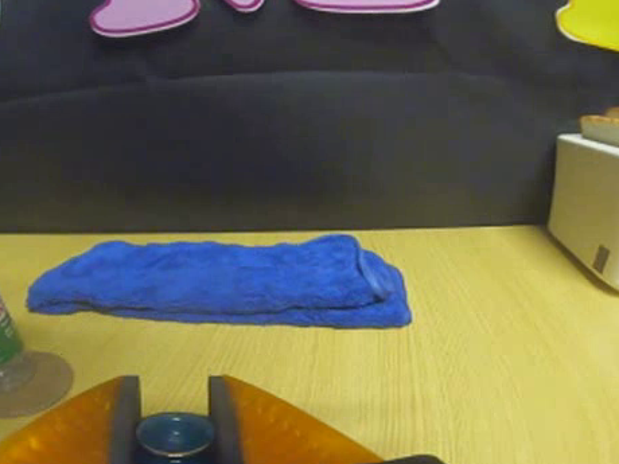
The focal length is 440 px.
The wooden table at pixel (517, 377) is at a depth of 29 cm.
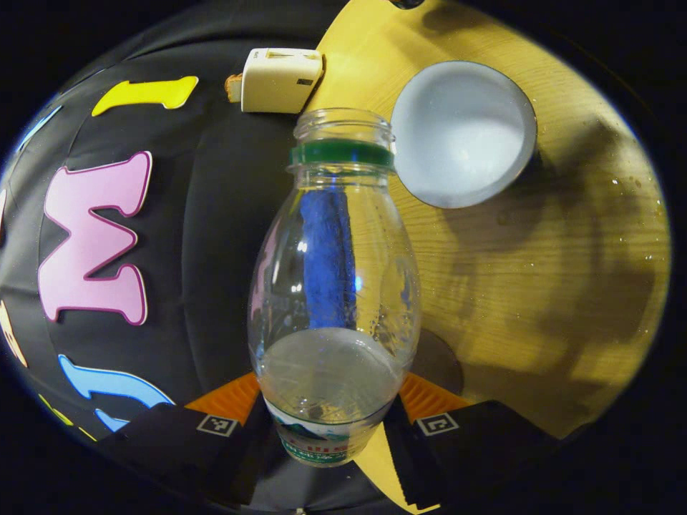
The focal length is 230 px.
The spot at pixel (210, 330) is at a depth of 33 cm.
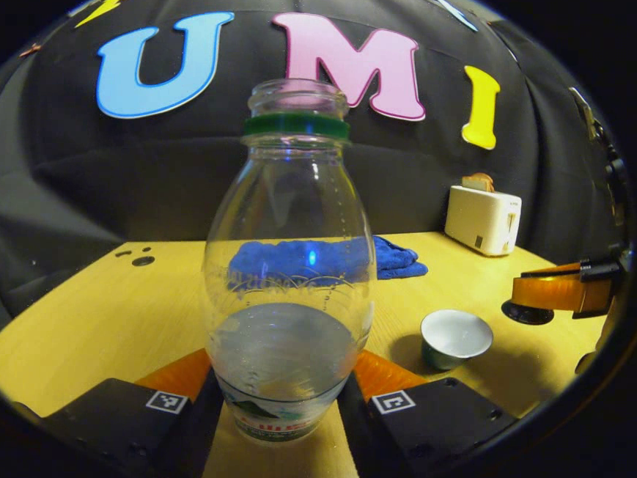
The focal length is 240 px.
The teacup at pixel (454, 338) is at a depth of 22 cm.
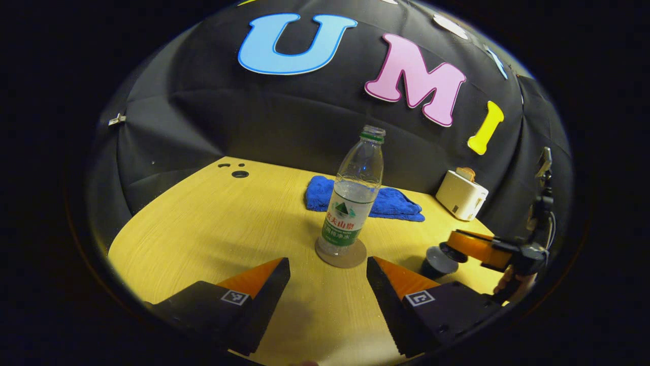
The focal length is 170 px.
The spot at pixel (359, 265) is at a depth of 26 cm.
